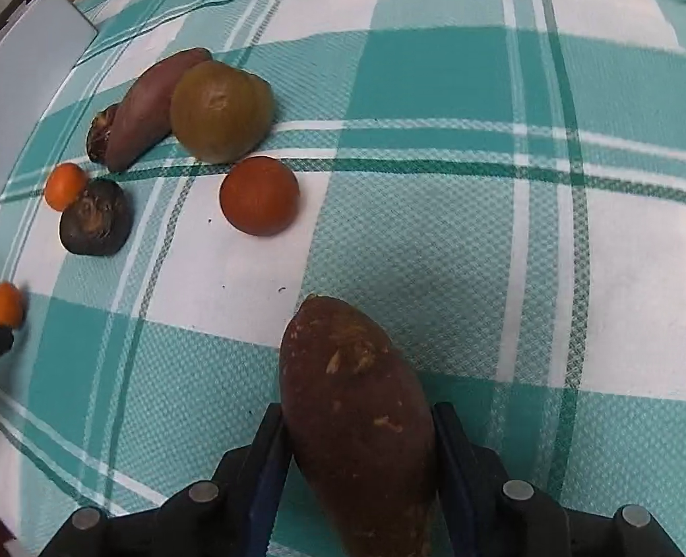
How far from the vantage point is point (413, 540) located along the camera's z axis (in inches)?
3.19

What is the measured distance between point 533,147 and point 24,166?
0.419 metres

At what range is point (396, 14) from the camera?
0.197 m

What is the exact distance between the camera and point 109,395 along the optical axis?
16.4 cm

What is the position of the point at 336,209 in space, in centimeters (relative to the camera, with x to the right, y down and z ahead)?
(-0.3, -2.7, 16.0)

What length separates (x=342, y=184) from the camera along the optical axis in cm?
16.3

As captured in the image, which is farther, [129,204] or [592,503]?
[129,204]

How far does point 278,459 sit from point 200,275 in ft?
0.334

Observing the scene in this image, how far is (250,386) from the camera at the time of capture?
14.3cm

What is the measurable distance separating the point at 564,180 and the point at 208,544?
15.9 centimetres

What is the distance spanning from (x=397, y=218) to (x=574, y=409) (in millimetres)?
92

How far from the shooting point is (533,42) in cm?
16.3

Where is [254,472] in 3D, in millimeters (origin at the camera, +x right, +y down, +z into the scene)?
(-19, 41, 78)

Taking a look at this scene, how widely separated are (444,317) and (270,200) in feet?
0.245

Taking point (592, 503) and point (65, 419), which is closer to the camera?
point (592, 503)

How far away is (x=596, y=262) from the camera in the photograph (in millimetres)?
122

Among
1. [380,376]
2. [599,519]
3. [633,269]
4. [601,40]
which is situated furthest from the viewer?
[601,40]

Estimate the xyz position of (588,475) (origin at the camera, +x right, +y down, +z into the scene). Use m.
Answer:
(0.077, 0.061, 0.099)

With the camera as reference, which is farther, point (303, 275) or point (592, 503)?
point (303, 275)

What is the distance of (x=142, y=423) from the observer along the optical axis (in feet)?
0.503

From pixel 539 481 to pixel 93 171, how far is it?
0.300m

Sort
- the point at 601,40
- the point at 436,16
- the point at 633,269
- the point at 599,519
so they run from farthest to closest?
1. the point at 436,16
2. the point at 601,40
3. the point at 633,269
4. the point at 599,519

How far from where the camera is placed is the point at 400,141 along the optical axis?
0.535 ft
